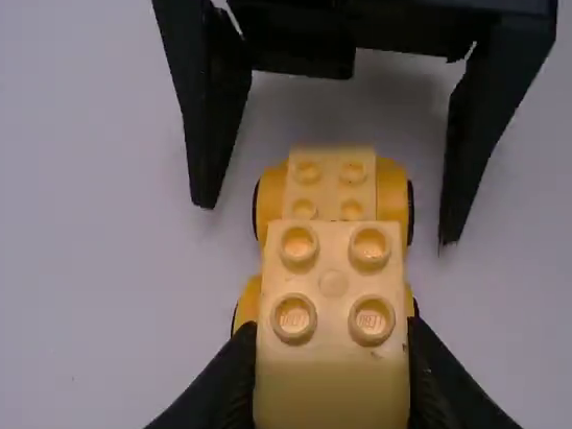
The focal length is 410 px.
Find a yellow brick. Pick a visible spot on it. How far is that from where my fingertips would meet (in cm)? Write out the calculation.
Where the fingertips would meet: pixel (333, 342), depth ≈ 9.5 cm
Yellow brick: pixel (333, 336), depth ≈ 8.3 cm
Ahead = object depth - fingertip depth = 8.3 - 9.5 = -1.2 cm
Right of the fingertips ≈ 0.0 cm
Down from the fingertips ≈ -0.6 cm
Total distance = √(ahead² + right² + down²) = √((-1.2)² + 0.0² + (-0.6)²) = 1.3 cm
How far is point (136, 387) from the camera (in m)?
0.146
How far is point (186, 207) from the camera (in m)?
0.187
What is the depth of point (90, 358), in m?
0.153
